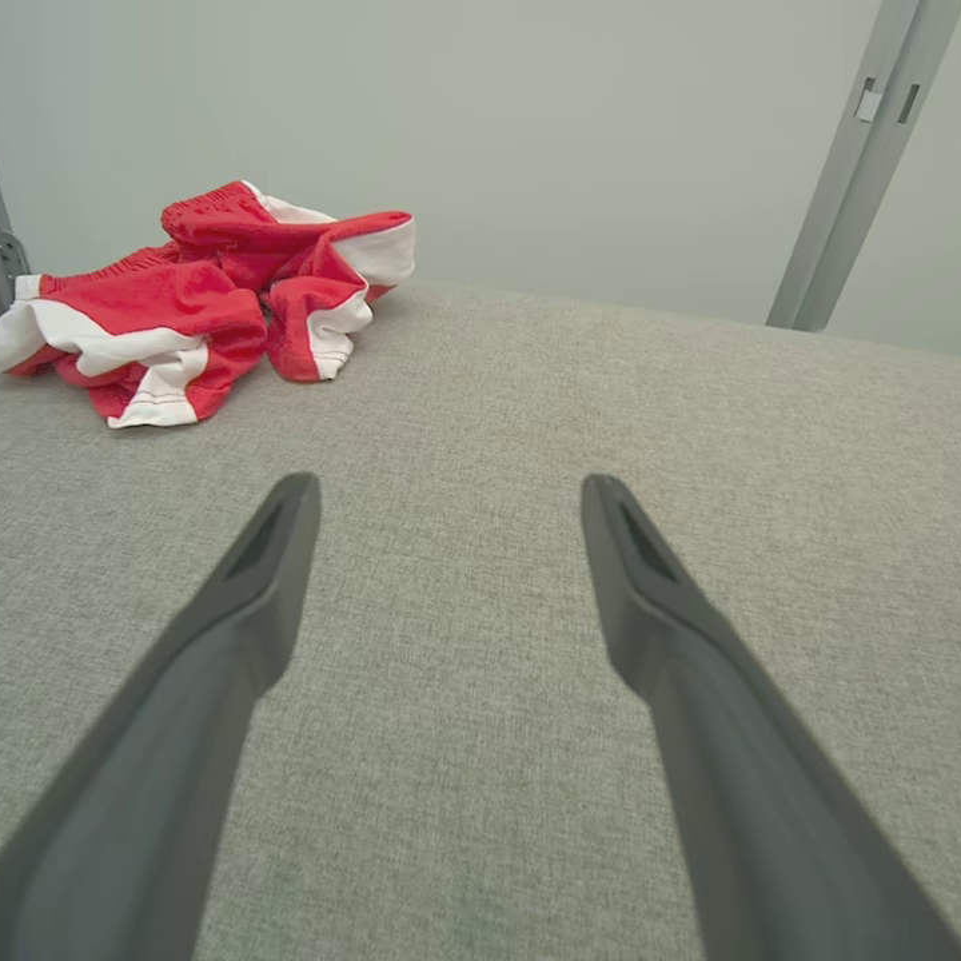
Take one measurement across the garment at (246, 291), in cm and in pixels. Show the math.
Physical size ≈ 21.8 cm
Opposite edges: (1, 371), (414, 238)
Size in pixels = √((414 − 1)² + (371 − 238)²) = 434 px
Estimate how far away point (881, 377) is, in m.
0.365
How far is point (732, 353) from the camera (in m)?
0.381
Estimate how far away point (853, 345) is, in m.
0.402
